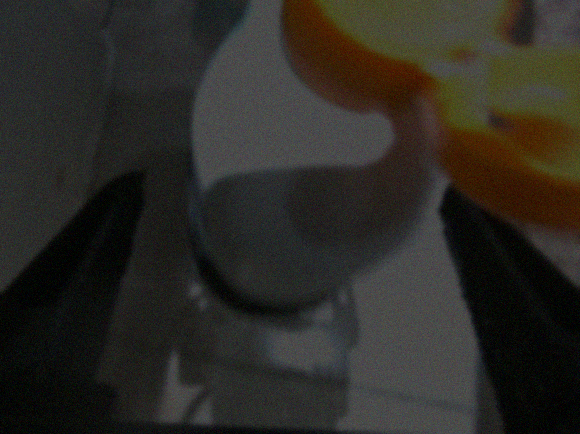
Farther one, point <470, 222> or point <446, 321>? point <446, 321>
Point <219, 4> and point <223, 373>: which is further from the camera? point <219, 4>
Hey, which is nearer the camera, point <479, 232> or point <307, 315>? point <479, 232>
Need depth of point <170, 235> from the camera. 31.8 cm
